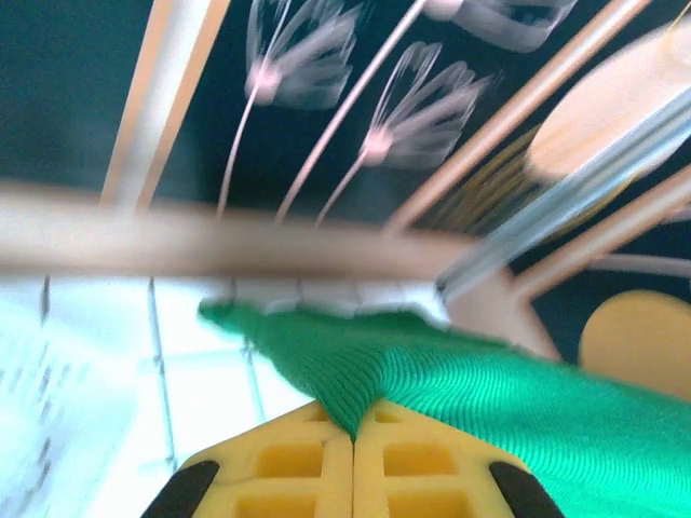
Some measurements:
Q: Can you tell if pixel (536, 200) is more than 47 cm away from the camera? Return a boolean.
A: True
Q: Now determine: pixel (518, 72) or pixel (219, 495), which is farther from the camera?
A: pixel (518, 72)
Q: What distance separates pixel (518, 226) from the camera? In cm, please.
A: 72.4
